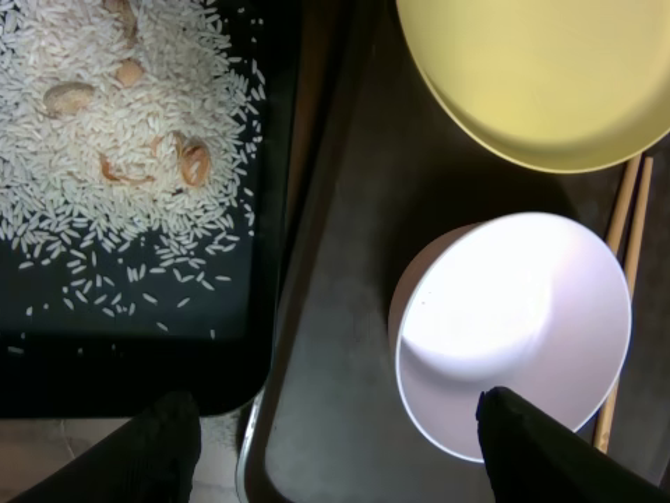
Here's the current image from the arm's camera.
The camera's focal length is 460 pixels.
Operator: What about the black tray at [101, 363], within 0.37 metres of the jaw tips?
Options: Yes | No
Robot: Yes
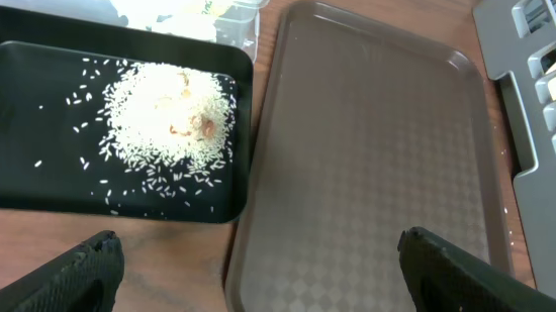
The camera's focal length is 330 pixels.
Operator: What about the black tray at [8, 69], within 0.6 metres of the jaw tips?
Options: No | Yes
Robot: Yes
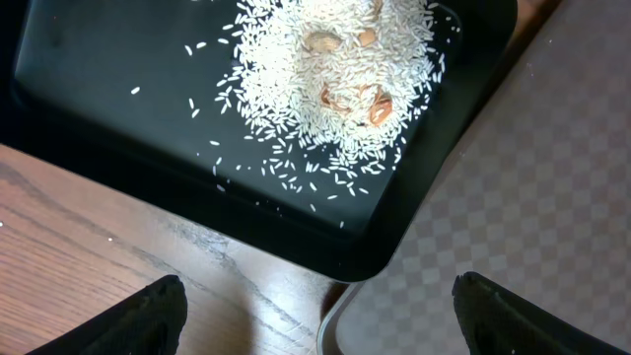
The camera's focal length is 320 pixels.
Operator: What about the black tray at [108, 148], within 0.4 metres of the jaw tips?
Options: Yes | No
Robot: Yes
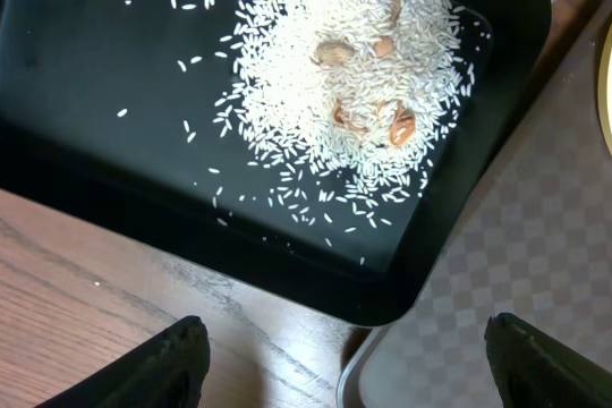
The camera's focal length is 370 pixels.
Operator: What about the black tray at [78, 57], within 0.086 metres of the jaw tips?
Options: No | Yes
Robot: No
